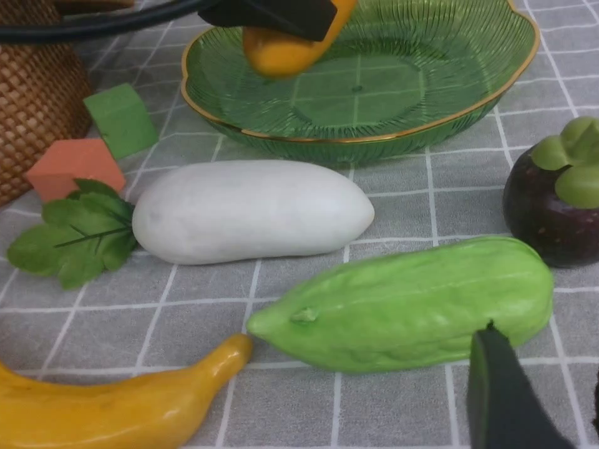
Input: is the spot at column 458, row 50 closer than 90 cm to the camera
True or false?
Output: true
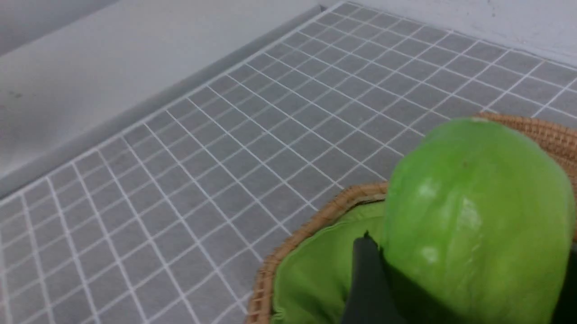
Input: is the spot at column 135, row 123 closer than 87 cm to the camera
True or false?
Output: true
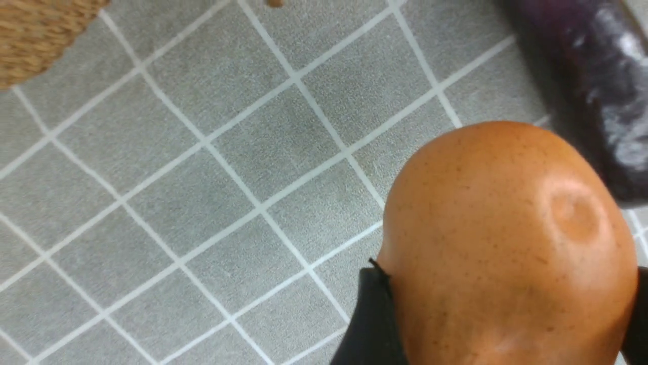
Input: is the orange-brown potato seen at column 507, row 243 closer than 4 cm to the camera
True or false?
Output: false
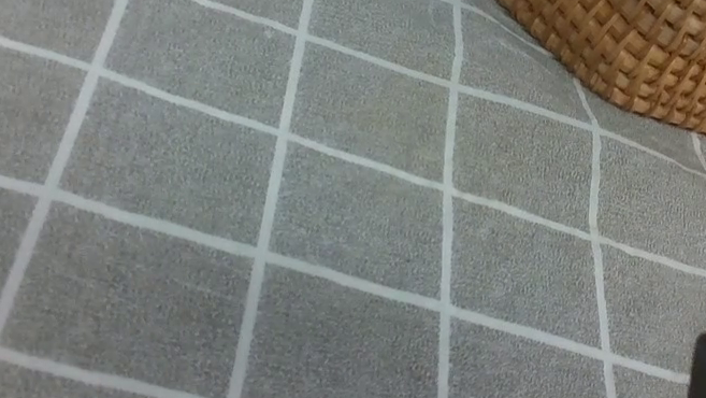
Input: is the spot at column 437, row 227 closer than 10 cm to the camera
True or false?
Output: false
